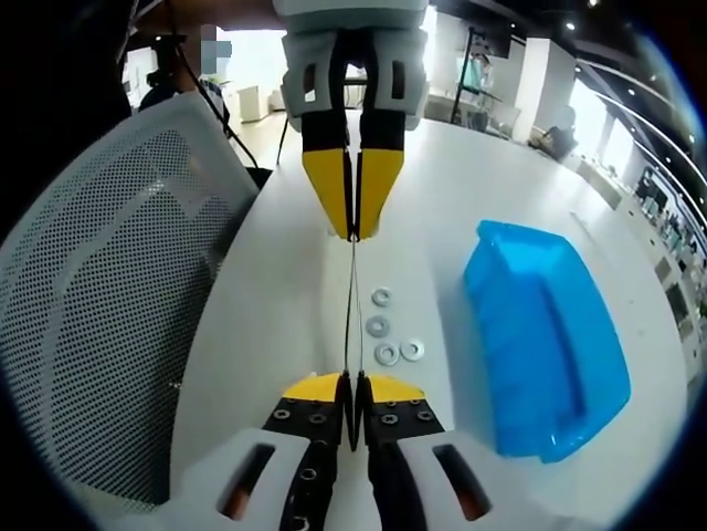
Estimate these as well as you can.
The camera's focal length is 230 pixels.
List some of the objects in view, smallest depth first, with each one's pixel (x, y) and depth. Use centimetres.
- metal washer: [386, 354], 14.1 cm
- metal washer: [412, 350], 14.3 cm
- metal washer: [377, 326], 15.3 cm
- metal washer: [381, 297], 16.9 cm

